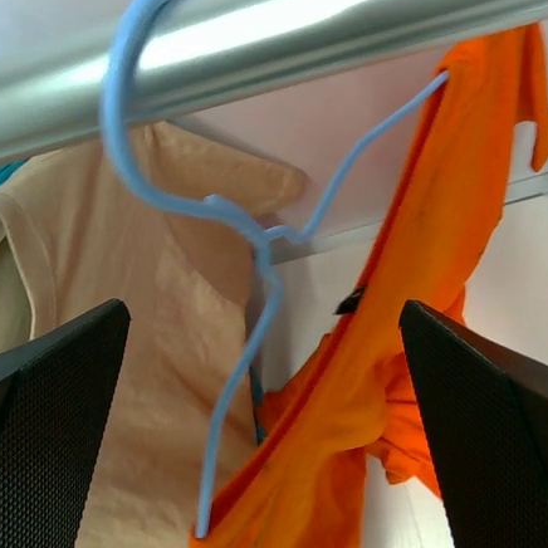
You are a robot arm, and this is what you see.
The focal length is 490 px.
Horizontal direction the cloth located at (334,385) must be moved in the image to align with the gripper: left.
Looking at the gripper, you'd find the beige t-shirt located at (89,245) off to the left in this shot.
If the rack located at (321,13) were picked up and set down at the beige t-shirt located at (89,245), it would have traveled across the image to the left.
Sliding the beige t-shirt located at (89,245) over to the rack located at (321,13) would move it in the image in this vertical direction: up.
Considering only the image's vertical axis, the way the rack located at (321,13) lies from the cloth located at (334,385) is up.
depth from camera, the cloth located at (334,385) vs the rack located at (321,13): farther
